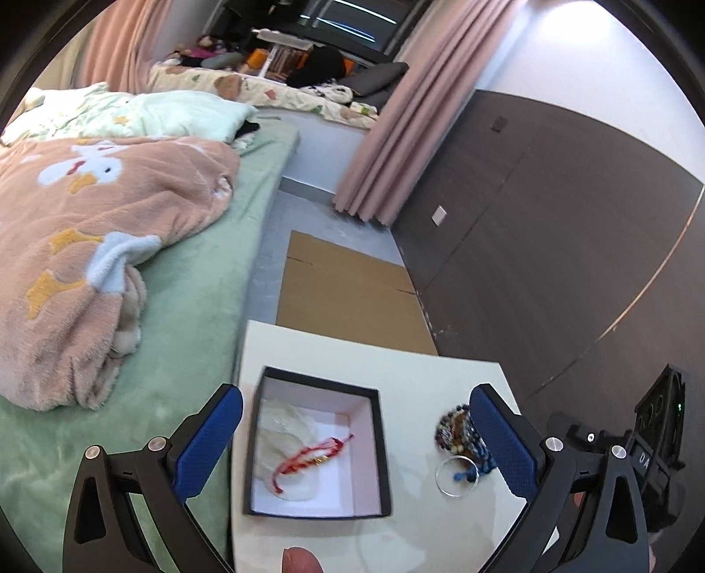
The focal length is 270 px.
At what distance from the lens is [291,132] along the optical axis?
105.8 centimetres

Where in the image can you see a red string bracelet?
(317, 456)

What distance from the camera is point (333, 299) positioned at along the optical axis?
108.6cm

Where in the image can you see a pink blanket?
(88, 247)

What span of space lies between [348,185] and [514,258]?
3.324ft

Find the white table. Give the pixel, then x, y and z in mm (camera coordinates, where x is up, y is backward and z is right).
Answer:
[419, 362], at (-79, -375, 92)

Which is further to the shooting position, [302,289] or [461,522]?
[302,289]

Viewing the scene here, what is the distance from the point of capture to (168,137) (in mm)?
433

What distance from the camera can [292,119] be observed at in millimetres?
1257

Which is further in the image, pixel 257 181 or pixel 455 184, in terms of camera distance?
pixel 455 184

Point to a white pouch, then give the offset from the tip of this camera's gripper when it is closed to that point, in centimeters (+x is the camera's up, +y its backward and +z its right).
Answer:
(282, 432), offset (-8.0, -9.2, -6.5)

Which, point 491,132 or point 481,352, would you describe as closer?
point 481,352

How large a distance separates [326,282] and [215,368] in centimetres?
91.2

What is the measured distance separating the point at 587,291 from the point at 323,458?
80.3 cm

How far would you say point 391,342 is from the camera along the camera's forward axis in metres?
1.054

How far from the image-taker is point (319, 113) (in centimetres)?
125.2

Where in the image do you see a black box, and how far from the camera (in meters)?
[379,441], 0.205 meters

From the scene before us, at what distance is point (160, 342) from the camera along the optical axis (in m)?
0.221

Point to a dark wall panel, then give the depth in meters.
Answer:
(551,221), 0.716 meters

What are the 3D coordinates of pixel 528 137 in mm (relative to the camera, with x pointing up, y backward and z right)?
(723, -813, 746)

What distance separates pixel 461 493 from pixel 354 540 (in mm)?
148

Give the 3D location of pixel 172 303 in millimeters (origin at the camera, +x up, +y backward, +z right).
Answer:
(4, -258, -206)

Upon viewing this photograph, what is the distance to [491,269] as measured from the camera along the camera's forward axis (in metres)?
0.954
